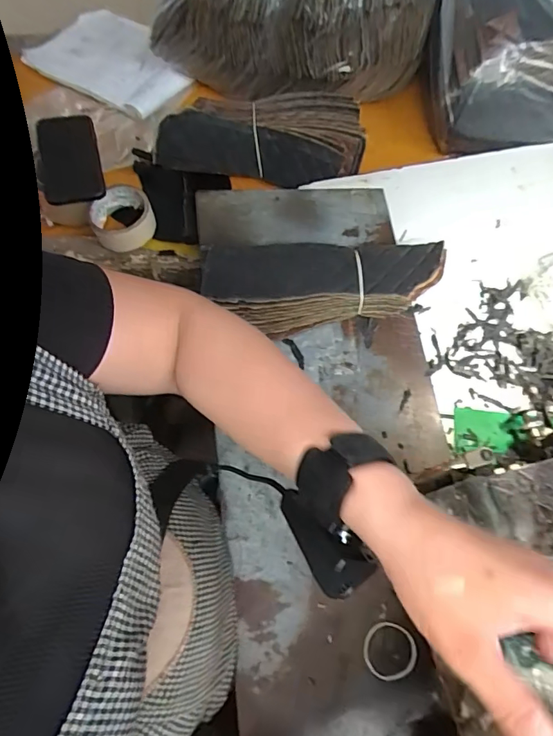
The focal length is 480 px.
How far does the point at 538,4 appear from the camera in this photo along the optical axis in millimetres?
650

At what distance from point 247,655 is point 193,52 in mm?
804

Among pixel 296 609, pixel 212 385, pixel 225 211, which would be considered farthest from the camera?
pixel 225 211

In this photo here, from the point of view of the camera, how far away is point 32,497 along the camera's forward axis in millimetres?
230

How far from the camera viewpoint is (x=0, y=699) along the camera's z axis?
19.4 centimetres

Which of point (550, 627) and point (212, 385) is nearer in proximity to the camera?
point (550, 627)

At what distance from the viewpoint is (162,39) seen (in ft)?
2.35

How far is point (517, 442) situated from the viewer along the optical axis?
525 millimetres

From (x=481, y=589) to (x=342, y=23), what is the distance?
71.3 cm

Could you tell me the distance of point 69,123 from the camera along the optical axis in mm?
653

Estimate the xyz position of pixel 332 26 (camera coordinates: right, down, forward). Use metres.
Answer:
(0.075, -0.465, 0.651)

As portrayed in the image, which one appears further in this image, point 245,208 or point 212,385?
point 245,208

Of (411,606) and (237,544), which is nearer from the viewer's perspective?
(411,606)

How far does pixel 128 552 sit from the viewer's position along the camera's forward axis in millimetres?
254

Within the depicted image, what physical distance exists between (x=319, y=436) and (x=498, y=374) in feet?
1.22

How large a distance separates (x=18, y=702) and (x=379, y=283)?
486 mm

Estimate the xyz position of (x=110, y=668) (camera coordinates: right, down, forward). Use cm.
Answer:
(-7.9, 14.3, 22.8)

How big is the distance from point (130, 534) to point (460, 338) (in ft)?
1.49

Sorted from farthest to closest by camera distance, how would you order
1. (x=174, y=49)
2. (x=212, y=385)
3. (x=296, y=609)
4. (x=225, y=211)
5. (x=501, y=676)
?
(x=174, y=49), (x=225, y=211), (x=296, y=609), (x=212, y=385), (x=501, y=676)

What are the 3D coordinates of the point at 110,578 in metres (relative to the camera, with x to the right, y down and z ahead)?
(-0.084, 0.106, 0.242)

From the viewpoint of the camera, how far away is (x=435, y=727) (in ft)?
1.39

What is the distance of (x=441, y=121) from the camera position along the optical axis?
0.70 metres

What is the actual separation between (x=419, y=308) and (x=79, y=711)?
51.0cm
